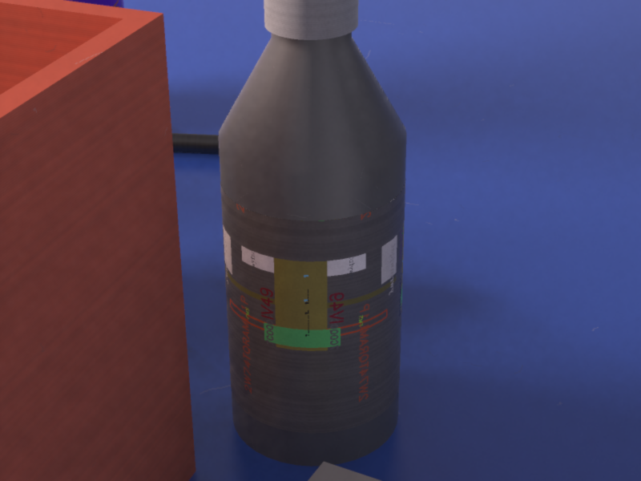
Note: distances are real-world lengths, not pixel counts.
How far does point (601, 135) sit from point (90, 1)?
29.1 cm

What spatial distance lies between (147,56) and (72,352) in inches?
3.42

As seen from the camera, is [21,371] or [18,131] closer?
[18,131]

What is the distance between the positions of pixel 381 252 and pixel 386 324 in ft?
0.10

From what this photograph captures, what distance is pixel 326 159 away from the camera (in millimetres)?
387

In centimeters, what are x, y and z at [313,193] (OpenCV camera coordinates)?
(-0.2, -1.5, 39.0)

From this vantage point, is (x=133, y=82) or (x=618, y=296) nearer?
(x=133, y=82)

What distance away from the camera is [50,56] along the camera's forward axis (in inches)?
14.59

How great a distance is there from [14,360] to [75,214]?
4.3cm

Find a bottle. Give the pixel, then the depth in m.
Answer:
(313, 242), 0.398 m

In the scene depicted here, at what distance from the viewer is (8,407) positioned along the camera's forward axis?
318 mm

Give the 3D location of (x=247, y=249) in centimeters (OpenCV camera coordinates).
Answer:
(-2.4, 0.3, 40.9)

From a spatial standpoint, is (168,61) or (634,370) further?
(168,61)

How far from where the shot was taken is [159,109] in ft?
1.20

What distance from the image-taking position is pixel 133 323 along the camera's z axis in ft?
1.23

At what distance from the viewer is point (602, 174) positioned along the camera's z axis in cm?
64.9

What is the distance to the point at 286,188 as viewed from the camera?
390 millimetres

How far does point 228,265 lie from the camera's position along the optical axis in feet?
1.40
